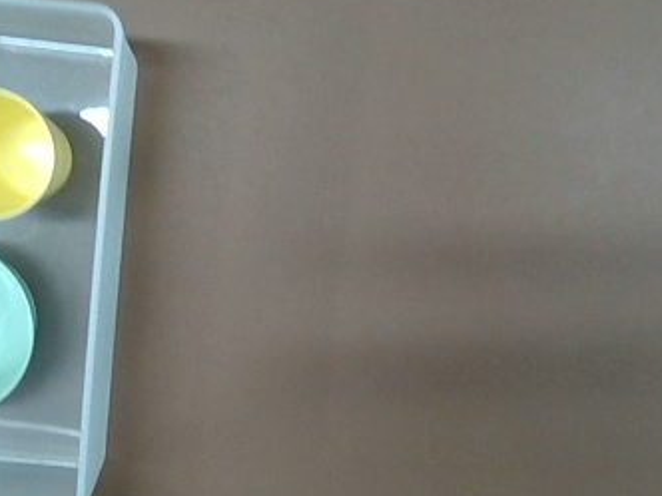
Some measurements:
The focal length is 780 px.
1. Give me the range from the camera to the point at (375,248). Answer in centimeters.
Looks like 56.1 cm.
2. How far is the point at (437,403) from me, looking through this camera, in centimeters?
57.3 cm.
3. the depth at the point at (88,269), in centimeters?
That's 55.0 cm.
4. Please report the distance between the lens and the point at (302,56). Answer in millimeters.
Estimated at 547 mm.
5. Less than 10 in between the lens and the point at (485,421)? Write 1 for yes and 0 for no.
0
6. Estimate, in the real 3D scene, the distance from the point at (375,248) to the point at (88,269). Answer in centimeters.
About 20.6 cm, straight-line.
